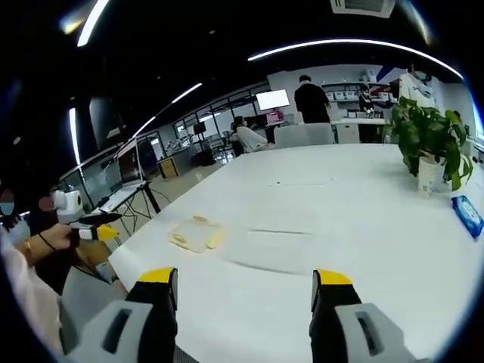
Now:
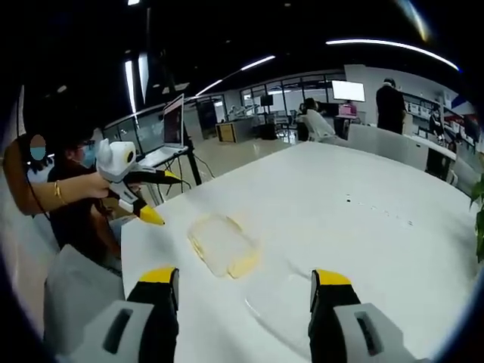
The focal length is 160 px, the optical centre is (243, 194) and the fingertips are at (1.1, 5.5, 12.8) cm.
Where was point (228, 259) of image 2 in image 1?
[204, 240]
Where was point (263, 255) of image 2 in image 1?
[227, 229]
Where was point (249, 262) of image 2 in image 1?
[219, 237]
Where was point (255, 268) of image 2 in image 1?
[224, 238]
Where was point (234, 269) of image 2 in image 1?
[210, 243]
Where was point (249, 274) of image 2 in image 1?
[222, 243]
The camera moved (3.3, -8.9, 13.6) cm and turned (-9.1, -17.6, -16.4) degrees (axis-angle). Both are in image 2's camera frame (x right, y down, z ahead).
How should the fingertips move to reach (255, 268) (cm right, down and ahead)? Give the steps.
In image 1: (224, 238)
Lens distortion: too large to triangulate
Depth ≈ 27.0 cm
Right of the camera ≈ 2.1 cm
Down from the camera ≈ 13.6 cm
From the fingertips = (right, down, depth) − fingertips = (2.1, 13.6, 27.0) − (1.1, 5.5, 12.8) = (1.0, 8.1, 14.2) cm
Between the fingers? no
